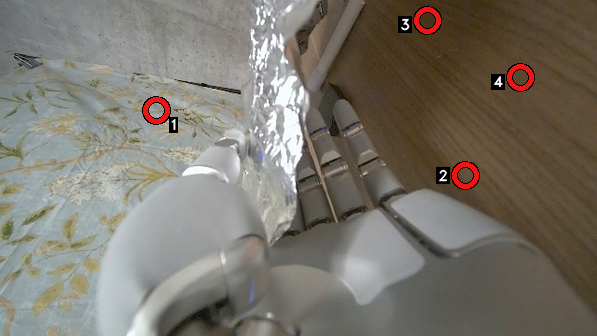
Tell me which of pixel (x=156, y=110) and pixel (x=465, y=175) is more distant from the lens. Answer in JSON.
{"answer": "pixel (x=156, y=110)"}
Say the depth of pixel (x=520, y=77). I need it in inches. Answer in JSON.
{"answer_in": 6.4}
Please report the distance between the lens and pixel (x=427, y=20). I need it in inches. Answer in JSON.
{"answer_in": 9.8}
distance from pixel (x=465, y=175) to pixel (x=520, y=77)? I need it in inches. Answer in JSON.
{"answer_in": 3.1}
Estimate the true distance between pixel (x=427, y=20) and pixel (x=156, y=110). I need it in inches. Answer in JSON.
{"answer_in": 31.8}
